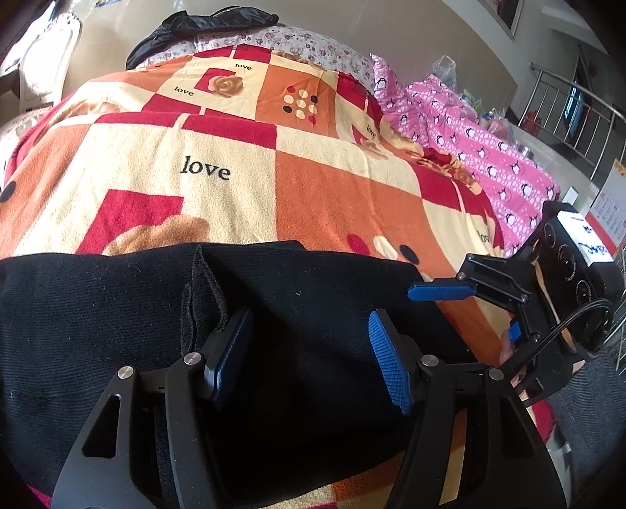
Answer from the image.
How far back from the lens is the spot at pixel column 367, row 189?
Around 313 mm.

Report the point-to-point distance between the spot at pixel column 398, row 366 and the spot at pixel column 261, row 428.
Around 66 mm.

Which of these is closer to the viewer: the spot at pixel column 408, row 283 or the spot at pixel column 202, row 286?
The spot at pixel column 202, row 286.

Estimate depth: the spot at pixel column 309, row 429.
Around 92 mm.

